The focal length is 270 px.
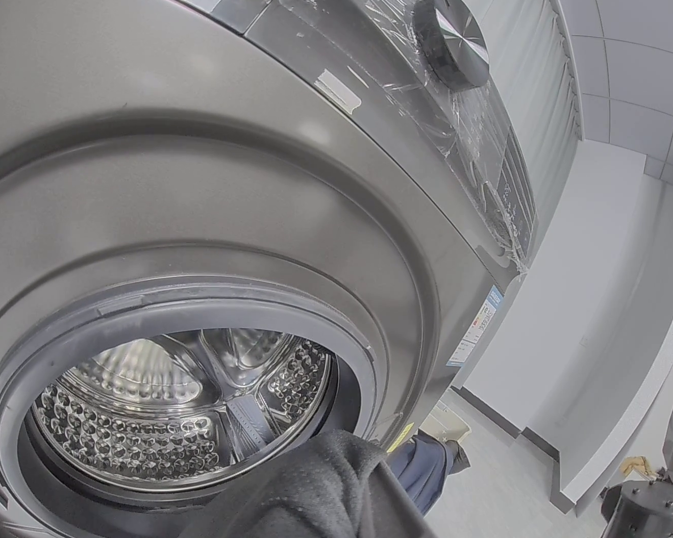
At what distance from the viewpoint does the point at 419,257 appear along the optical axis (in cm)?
18.2

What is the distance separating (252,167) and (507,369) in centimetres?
256.2

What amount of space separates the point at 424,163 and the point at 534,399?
8.381 feet

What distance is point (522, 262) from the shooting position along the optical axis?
0.920 ft

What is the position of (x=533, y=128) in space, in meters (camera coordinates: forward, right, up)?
(1.299, 1.177, 0.895)

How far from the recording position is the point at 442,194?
0.539 feet

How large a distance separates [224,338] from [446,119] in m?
0.46

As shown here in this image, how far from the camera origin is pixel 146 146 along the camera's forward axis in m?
0.08

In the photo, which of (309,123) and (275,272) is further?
(275,272)

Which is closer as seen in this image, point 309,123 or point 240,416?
point 309,123

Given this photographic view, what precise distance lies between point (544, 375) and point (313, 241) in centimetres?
255.0

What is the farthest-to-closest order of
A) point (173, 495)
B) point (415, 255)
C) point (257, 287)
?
1. point (173, 495)
2. point (415, 255)
3. point (257, 287)

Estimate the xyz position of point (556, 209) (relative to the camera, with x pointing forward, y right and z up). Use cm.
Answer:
(200.7, 201.5, 61.4)

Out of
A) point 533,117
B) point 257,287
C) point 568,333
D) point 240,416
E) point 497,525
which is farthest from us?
point 568,333

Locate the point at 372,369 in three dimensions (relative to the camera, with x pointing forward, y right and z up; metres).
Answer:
(0.207, 0.030, -0.083)

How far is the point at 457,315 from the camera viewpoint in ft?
0.82

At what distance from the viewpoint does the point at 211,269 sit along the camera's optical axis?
0.12 metres

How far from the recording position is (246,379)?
506 millimetres

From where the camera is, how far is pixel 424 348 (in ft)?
0.80

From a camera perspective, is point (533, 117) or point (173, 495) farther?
point (533, 117)

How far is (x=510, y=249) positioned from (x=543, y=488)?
81.11 inches

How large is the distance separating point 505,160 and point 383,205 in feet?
0.46

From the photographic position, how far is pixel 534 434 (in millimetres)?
1758
